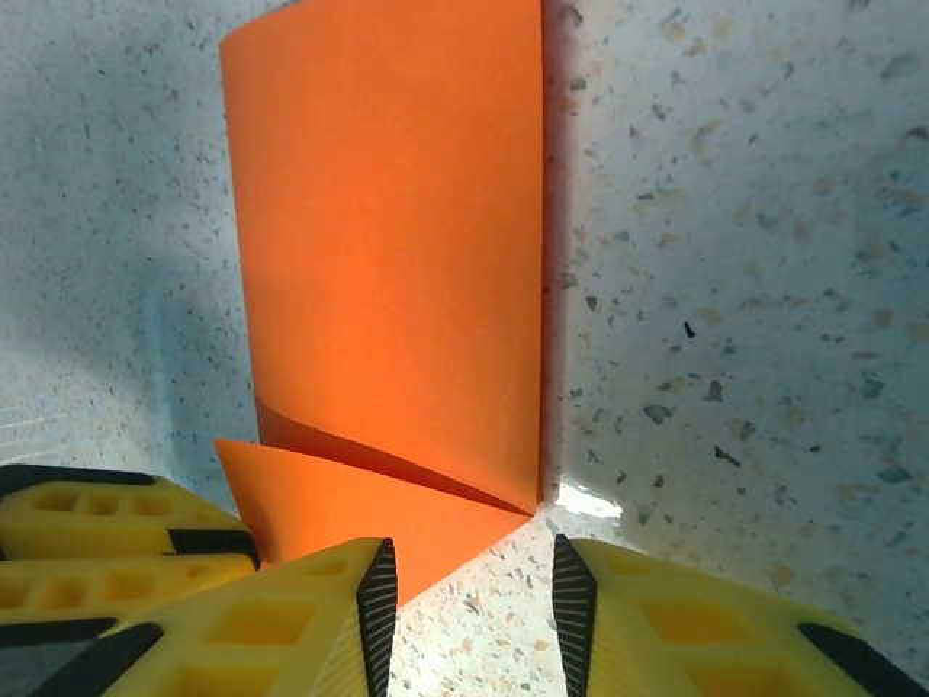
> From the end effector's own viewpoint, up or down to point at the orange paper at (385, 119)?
up
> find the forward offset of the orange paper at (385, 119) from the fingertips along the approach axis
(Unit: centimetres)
approximately 5.6 cm
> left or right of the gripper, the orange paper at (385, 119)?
left
